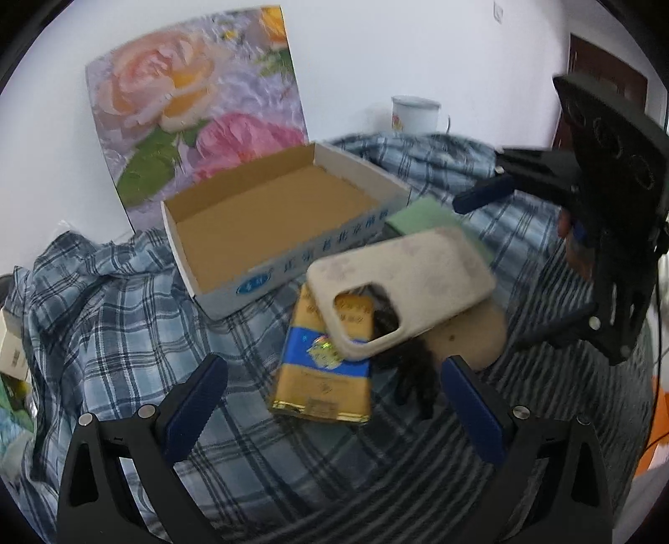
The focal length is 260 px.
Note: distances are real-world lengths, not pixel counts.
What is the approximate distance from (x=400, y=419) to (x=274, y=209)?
26.0 cm

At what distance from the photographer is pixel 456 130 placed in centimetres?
71.0

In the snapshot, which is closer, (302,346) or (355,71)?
(302,346)

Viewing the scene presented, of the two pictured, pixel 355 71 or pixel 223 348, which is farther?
pixel 355 71

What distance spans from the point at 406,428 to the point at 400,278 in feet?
0.35

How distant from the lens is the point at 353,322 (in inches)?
6.62

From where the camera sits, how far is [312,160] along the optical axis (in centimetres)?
36.0

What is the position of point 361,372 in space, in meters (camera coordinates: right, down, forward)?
(0.017, 0.055, 0.150)

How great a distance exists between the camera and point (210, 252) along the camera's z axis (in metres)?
0.25

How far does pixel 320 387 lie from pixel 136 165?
34.0cm

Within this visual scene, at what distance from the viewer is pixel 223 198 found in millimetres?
309

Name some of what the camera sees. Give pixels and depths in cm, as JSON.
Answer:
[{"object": "white enamel mug", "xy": [414, 113], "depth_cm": 39.9}, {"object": "open cardboard box", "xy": [268, 214], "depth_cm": 29.3}, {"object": "green sheet", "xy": [427, 214], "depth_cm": 23.3}, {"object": "beige phone case", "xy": [402, 289], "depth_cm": 17.3}]

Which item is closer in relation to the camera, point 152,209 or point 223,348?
point 223,348

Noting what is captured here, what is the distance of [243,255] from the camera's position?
0.25 meters

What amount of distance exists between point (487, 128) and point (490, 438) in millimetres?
1203

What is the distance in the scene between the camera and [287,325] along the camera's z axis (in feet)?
0.63

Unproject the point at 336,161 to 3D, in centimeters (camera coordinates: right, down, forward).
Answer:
(0.3, -16.8, 33.1)

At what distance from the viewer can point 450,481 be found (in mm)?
111
